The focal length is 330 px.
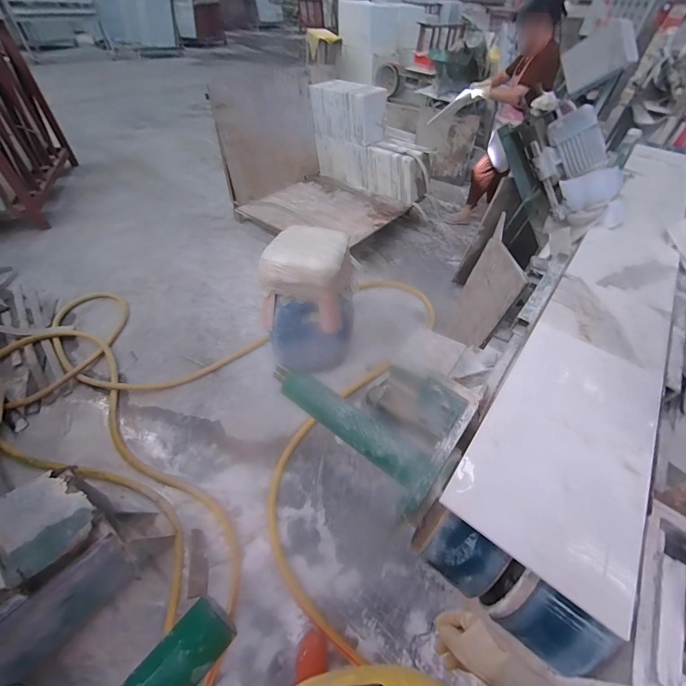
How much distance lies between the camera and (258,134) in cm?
220.7

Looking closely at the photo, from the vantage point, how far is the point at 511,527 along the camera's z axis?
0.601 meters

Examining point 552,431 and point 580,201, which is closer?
point 552,431

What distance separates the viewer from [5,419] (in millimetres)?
1332

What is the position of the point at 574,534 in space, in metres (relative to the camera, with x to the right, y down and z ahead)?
(0.400, 0.331, 0.568)

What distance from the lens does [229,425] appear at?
1.485 metres

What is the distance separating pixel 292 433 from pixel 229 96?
6.513ft

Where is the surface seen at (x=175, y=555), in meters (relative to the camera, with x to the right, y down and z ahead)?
(-0.564, 0.713, 1.107)

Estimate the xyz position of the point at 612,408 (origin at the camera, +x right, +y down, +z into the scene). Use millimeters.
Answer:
(588, 144, 718)

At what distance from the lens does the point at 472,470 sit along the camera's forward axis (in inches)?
26.16

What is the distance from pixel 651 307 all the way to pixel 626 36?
0.868m

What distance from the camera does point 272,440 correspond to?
1439 millimetres

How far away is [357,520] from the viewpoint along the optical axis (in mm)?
1237

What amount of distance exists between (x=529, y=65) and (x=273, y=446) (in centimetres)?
248.4

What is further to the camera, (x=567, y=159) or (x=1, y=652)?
(x=567, y=159)

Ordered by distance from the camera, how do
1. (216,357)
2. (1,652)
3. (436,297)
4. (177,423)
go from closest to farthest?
(1,652) → (177,423) → (216,357) → (436,297)

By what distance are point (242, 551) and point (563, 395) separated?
109.3cm

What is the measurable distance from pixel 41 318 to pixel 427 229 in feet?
8.205

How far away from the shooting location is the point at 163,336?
1.725 metres

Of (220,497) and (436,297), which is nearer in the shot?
(220,497)

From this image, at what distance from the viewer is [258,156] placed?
7.329 feet

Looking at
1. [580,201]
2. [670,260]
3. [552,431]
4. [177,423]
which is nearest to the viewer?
[552,431]

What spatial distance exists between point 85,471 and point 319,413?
1.036 m
